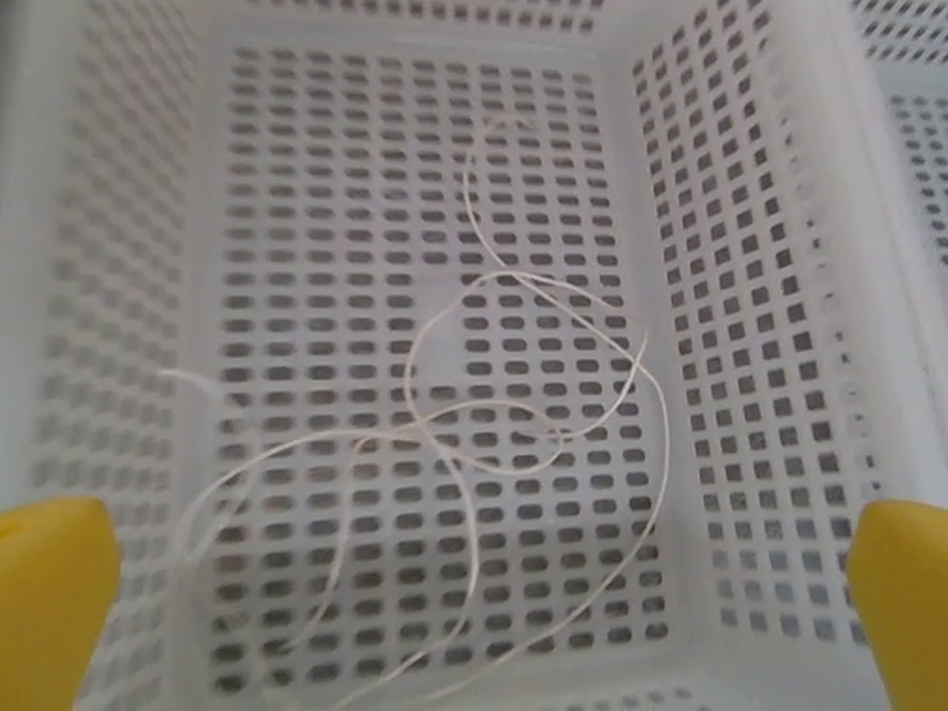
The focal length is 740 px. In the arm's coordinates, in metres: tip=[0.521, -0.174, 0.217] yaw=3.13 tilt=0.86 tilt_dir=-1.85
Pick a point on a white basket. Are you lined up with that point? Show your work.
White basket: at (283, 6)
Spot straight below the gripper: (334, 544)
Gap right in the image ≈ -0.037 m
Gap up in the image ≈ 0.220 m
Image right, in the arm's axes = (cos(yaw), sin(yaw)) = (cos(3.13), sin(3.13)) = (-1.000, 0.012)
Image up, in the arm's axes = (-sin(yaw), cos(yaw)) = (-0.012, -1.000)
Move = gap right × image right + gap up × image up = -0.037 × (-1.000, 0.012) + 0.220 × (-0.012, -1.000) = (0.034, -0.220) m
New position = tip + move = (0.521, -0.174) + (0.034, -0.220) = (0.555, -0.394) m
Length of the move = √(0.034² + (-0.220)²) = 0.223 m
Lined up (within 0.02 m)? 0.223 ≥ 0.02, so no
